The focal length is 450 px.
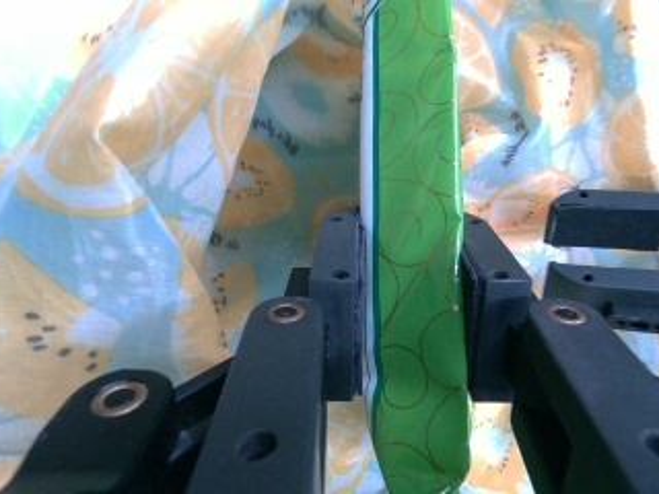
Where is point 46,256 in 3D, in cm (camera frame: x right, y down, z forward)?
(-6.0, 0.2, 10.1)

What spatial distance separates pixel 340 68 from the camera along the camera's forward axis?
0.176m

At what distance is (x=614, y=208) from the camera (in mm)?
151

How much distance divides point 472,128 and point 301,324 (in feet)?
0.479

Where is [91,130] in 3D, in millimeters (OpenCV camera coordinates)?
(-49, -24, 97)

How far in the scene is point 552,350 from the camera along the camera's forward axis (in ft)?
0.208

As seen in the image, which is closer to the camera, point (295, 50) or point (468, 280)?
point (468, 280)

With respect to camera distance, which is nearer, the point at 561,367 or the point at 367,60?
the point at 561,367

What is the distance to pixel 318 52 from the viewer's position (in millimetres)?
173

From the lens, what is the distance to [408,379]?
0.086m

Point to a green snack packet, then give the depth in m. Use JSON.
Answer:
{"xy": [414, 256], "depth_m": 0.089}

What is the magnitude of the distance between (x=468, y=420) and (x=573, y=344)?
0.095 feet

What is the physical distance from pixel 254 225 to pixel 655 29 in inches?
20.59

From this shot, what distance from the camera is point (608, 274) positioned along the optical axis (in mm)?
128

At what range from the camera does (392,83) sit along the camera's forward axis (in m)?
0.099

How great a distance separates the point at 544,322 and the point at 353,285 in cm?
3.3

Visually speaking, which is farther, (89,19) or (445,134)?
(89,19)

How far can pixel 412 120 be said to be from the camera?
0.314ft
